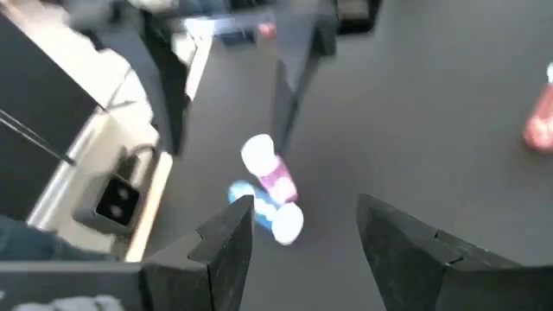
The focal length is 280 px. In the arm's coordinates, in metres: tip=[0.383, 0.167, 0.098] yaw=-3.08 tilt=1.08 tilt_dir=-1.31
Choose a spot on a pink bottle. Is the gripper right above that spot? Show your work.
Pink bottle: at (263, 163)
Spot straight below the gripper: (346, 278)
Gap right in the picture ≈ -0.037 m
Gap up in the picture ≈ 0.061 m
Picture right, in the arm's axes = (cos(yaw), sin(yaw)) = (cos(-3.08), sin(-3.08)) = (-0.998, -0.062)
Picture up, in the arm's axes = (-sin(yaw), cos(yaw)) = (0.062, -0.998)
Move = gap right × picture right + gap up × picture up = -0.037 × (-0.998, -0.062) + 0.061 × (0.062, -0.998) = (0.041, -0.059) m
New position = tip + move = (0.383, 0.167) + (0.041, -0.059) = (0.424, 0.108) m
Distance to move = √(0.041² + (-0.059)²) = 0.072 m
Lined up (within 0.02 m)? 0.072 ≥ 0.02, so no
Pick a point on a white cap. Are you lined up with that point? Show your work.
White cap: at (287, 225)
Spot straight below the gripper: (346, 278)
Gap right in the picture ≈ -0.037 m
Gap up in the picture ≈ 0.037 m
Picture right, in the arm's axes = (cos(yaw), sin(yaw)) = (cos(-3.08), sin(-3.08)) = (-0.998, -0.062)
Picture up, in the arm's axes = (-sin(yaw), cos(yaw)) = (0.062, -0.998)
Move = gap right × picture right + gap up × picture up = -0.037 × (-0.998, -0.062) + 0.037 × (0.062, -0.998) = (0.039, -0.035) m
New position = tip + move = (0.383, 0.167) + (0.039, -0.035) = (0.422, 0.132) m
Distance to move = √(0.039² + (-0.035)²) = 0.052 m
Lined up (within 0.02 m)? 0.052 ≥ 0.02, so no
